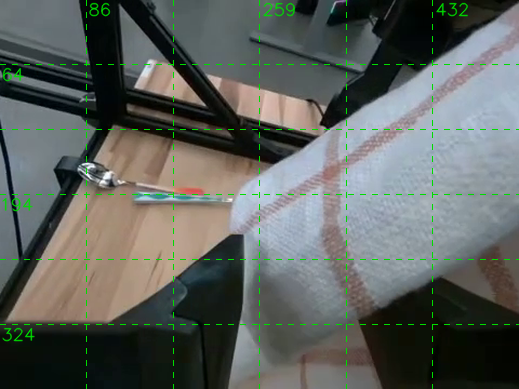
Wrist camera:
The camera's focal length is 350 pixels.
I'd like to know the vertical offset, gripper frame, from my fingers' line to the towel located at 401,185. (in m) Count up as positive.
0.029
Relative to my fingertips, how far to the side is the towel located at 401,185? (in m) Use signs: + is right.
0.022
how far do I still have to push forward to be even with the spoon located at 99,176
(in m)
0.353
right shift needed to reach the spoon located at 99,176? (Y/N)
N
